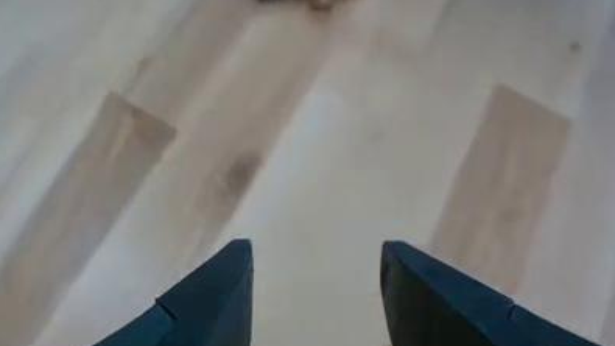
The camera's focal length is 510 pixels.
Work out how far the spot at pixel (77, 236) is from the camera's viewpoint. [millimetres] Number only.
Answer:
215
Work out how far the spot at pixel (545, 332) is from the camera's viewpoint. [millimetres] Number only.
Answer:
68
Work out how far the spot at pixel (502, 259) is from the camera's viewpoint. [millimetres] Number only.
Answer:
249
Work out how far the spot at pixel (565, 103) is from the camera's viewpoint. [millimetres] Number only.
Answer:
290
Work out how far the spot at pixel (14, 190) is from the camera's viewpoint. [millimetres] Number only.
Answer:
217
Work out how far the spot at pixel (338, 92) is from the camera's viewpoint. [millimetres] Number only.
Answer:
265
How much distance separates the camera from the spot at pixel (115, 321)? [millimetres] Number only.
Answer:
206
